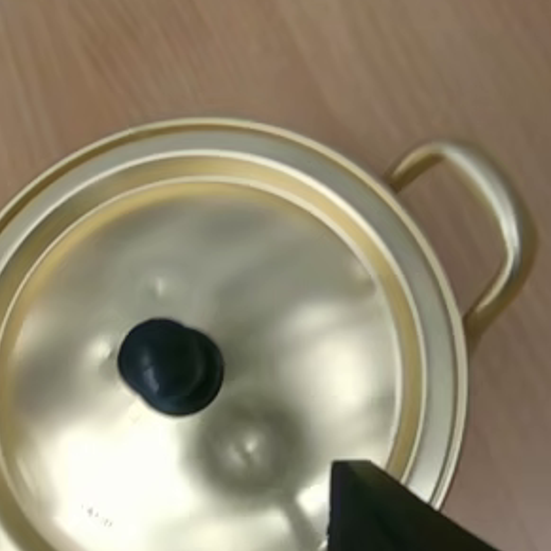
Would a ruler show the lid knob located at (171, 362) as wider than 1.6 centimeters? Yes
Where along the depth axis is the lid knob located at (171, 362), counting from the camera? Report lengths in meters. 0.205 meters
